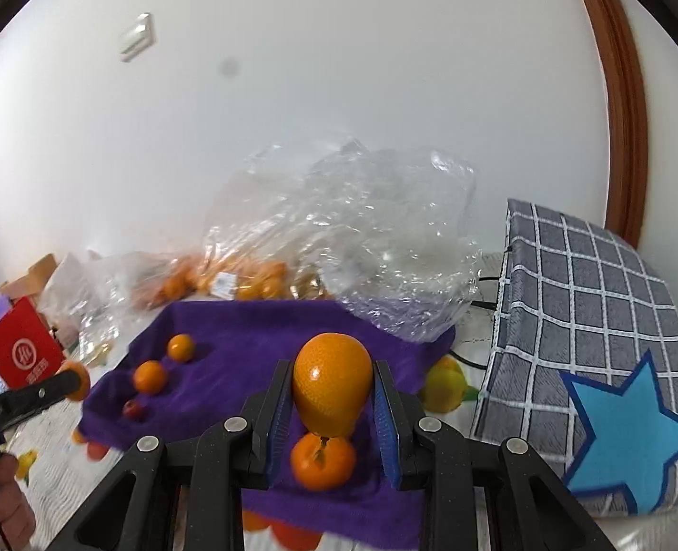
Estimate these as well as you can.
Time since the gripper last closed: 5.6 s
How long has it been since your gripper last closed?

5.6 seconds

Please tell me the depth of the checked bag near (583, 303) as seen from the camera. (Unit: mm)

~211 millimeters

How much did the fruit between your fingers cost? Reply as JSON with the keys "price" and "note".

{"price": null, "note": "I can't tell what the fruit cost from the photo."}

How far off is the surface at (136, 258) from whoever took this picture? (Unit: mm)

~416 millimeters

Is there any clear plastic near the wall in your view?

Yes, there is clear plastic near the wall.

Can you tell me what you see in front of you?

I see an orange fruit between my black gripper's fingers, above a table with a purple cloth, more small orange fruits, clear plastic bags and a grey checked item with a blue star on it.

